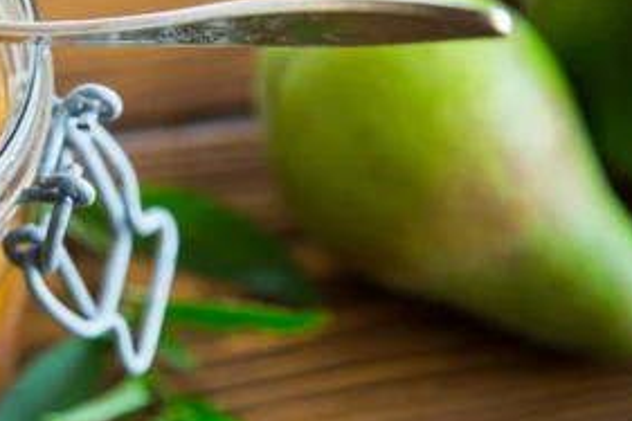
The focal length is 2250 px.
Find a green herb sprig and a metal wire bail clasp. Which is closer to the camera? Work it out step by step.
Green herb sprig: at (172, 419), depth ≈ 42.7 cm
Metal wire bail clasp: at (118, 196), depth ≈ 38.5 cm
Comparison: 38.5 < 42.7
Closer to the camera: metal wire bail clasp
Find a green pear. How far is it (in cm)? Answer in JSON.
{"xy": [462, 178], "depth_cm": 42.3}
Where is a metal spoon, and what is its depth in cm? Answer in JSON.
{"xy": [264, 21], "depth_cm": 34.1}
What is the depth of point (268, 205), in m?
0.459
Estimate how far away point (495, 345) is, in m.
0.446
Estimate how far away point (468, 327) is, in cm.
44.8
